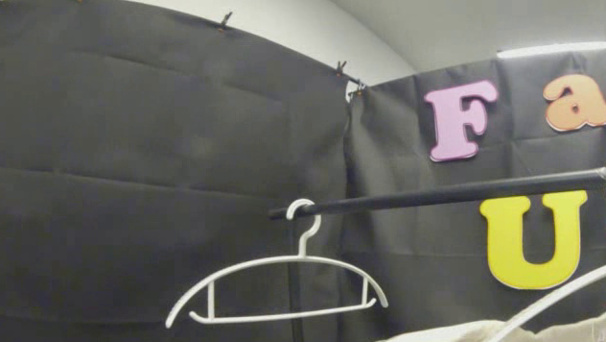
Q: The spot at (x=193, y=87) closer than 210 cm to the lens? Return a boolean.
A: True
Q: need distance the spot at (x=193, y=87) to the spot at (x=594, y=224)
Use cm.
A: 128.2 cm
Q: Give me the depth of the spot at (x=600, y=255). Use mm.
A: 479 mm
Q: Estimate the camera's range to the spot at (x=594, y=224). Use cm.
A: 52.0 cm
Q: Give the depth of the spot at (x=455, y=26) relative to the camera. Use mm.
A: 1891 mm
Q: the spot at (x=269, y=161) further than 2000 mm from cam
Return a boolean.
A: False
